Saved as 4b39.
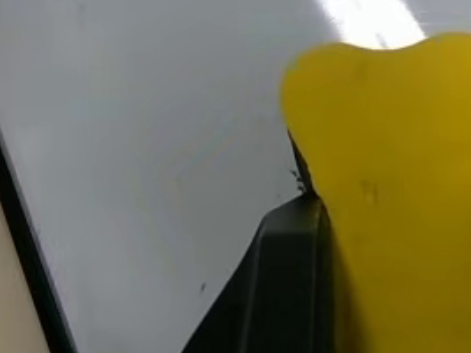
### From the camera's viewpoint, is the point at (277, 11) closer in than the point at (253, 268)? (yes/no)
No.

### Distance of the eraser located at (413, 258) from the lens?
I'd say 8.8 centimetres.

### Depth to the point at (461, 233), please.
About 8.8 centimetres.

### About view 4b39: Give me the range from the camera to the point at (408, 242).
The point at (408, 242) sits about 8.9 centimetres away.

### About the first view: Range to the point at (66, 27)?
About 15.8 centimetres.

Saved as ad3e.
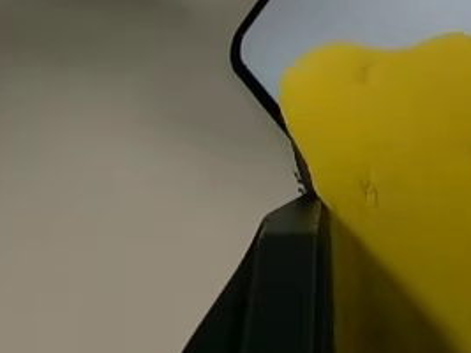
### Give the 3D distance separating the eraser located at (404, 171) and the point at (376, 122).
That's roughly 0.9 centimetres.

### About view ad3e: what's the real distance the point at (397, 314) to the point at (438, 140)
approx 2.5 centimetres

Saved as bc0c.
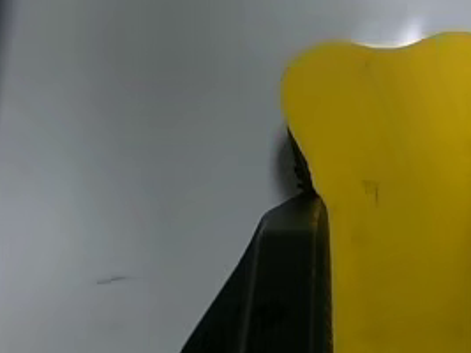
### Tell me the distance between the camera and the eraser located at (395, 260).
It's about 8.8 centimetres away.

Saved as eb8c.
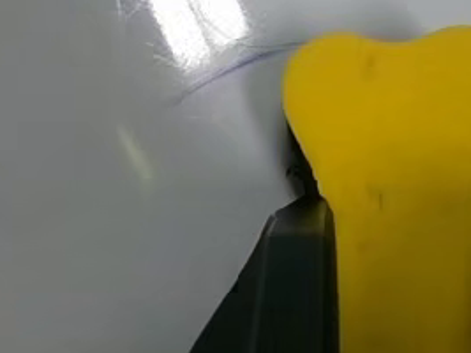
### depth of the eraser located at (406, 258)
The eraser located at (406, 258) sits about 9.0 centimetres away.

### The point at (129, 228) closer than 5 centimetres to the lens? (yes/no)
No.

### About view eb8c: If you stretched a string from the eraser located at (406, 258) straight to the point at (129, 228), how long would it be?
4.0 centimetres

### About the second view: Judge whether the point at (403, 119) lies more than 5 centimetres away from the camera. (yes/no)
Yes.

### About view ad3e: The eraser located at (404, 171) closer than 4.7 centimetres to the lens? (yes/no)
No.

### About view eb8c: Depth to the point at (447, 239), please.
Depth: 8.9 centimetres.

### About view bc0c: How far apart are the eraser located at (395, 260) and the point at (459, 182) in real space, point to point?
Estimated: 1.4 centimetres.

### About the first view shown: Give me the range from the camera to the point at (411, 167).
9.4 centimetres.

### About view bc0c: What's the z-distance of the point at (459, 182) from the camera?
About 9.0 centimetres from the camera.

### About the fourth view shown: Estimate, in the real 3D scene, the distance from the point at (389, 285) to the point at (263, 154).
approx 3.0 centimetres

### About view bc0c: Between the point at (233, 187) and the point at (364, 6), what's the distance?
Looks like 3.8 centimetres.

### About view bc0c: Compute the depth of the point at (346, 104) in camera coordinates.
Its depth is about 9.8 centimetres.

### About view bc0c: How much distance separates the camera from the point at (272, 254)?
8.1 centimetres, roughly.

